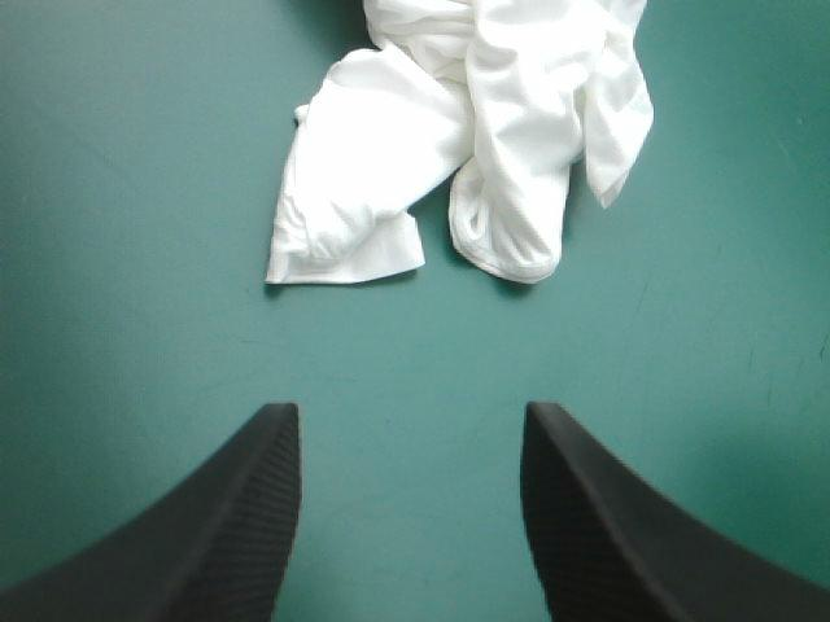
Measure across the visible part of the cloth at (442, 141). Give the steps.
Physical span ~ 17.4 cm
Endpoints: (295, 141), (642, 141)
Span in the image = 642 - 295 = 347 px
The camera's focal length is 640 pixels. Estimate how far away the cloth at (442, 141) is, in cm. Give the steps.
Depth = focal length * physical span / span in the image = 640 * 17.4 / 347 = 32.1 cm
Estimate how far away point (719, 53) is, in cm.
44.4
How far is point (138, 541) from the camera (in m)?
0.073
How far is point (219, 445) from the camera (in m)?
0.252
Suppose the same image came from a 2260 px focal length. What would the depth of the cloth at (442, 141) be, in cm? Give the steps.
Depth = focal length * physical span / span in the image = 2260 * 17.4 / 347 = 113.3 cm
